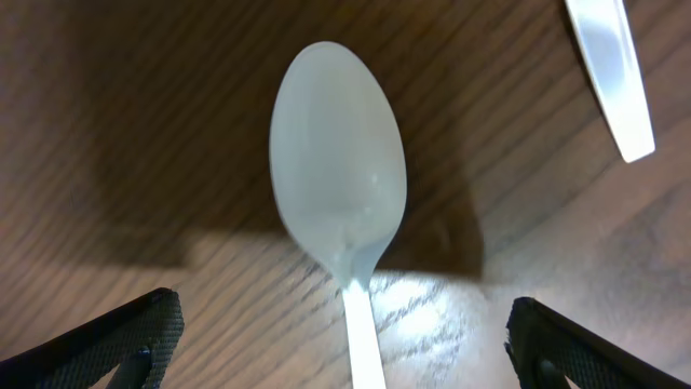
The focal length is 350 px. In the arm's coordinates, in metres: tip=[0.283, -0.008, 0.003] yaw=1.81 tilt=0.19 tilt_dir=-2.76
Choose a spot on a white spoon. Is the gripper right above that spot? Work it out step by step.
White spoon: at (337, 147)
Going straight down, the gripper lands at: (343, 290)
Offset right in the image: about -0.002 m
Offset up in the image: about 0.045 m
Image right, in the arm's axes = (cos(yaw), sin(yaw)) = (cos(1.81), sin(1.81)) = (-0.237, 0.972)
Image up, in the arm's axes = (-sin(yaw), cos(yaw)) = (-0.972, -0.237)
Move = offset right * image right + offset up * image up = -0.002 * (-0.237, 0.972) + 0.045 * (-0.972, -0.237) = (-0.043, -0.013) m
Goal = tip + move = (0.283, -0.008) + (-0.043, -0.013) = (0.240, -0.021) m
Distance to move = sqrt((-0.043)^2 + (-0.013)^2) = 0.045 m
Lined up (within 0.02 m)? 0.045 >= 0.02, so no
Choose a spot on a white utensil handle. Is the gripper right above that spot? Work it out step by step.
White utensil handle: at (365, 358)
Going straight down, the gripper lands at: (343, 290)
Offset right in the image: about 0.007 m
Offset up in the image: about -0.025 m
Image right, in the arm's axes = (cos(yaw), sin(yaw)) = (cos(1.81), sin(1.81)) = (-0.237, 0.972)
Image up, in the arm's axes = (-sin(yaw), cos(yaw)) = (-0.972, -0.237)
Move = offset right * image right + offset up * image up = 0.007 * (-0.237, 0.972) + (-0.025) * (-0.972, -0.237) = (0.023, 0.013) m
Goal = tip + move = (0.283, -0.008) + (0.023, 0.013) = (0.306, 0.005) m
Distance to move = sqrt(0.023^2 + 0.013^2) = 0.026 m
Lined up (within 0.02 m)? 0.026 >= 0.02, so no
